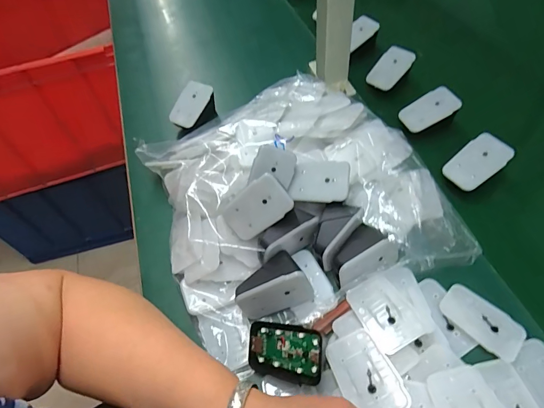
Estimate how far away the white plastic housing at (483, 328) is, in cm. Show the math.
Endpoints: (445, 294), (520, 349)
Real size ≈ 8.5 cm
Size in pixels = sqrt((520 - 445)^2 + (349 - 294)^2) = 93 px
Focal length ≈ 360 px
Distance = focal length * real size / size in pixels = 360 * 8.5 / 93 = 32.9 cm
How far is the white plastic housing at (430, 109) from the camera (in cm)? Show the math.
Endpoints: (404, 125), (454, 94)
Real size ≈ 7.8 cm
Size in pixels = sqrt((454 - 404)^2 + (125 - 94)^2) = 59 px
Distance = focal length * real size / size in pixels = 360 * 7.8 / 59 = 47.6 cm
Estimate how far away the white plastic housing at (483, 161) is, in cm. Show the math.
Endpoints: (454, 184), (501, 141)
Real size ≈ 7.5 cm
Size in pixels = sqrt((501 - 454)^2 + (184 - 141)^2) = 64 px
Distance = focal length * real size / size in pixels = 360 * 7.5 / 64 = 42.2 cm
